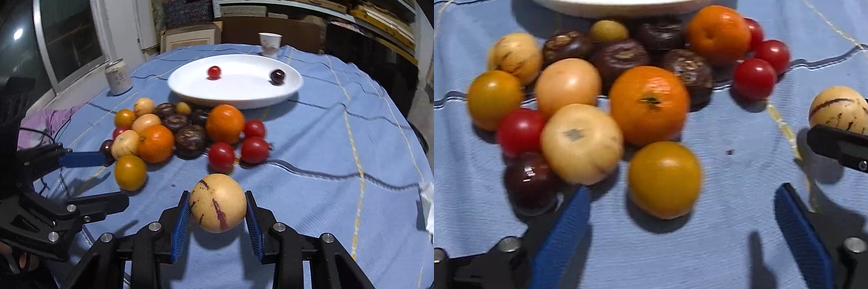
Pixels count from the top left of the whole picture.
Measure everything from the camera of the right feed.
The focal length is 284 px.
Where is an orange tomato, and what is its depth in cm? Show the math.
Location: (665, 180)
Edges: (664, 220), (666, 141)
Size in the image = √((666 − 664)² + (220 − 141)²) = 79 px
Actual size ≈ 3.7 cm
Depth = focal length × actual size / size in the image = 284 × 3.7 / 79 = 13.3 cm
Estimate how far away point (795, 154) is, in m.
0.17
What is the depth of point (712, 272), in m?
0.12
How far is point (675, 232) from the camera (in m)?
0.14
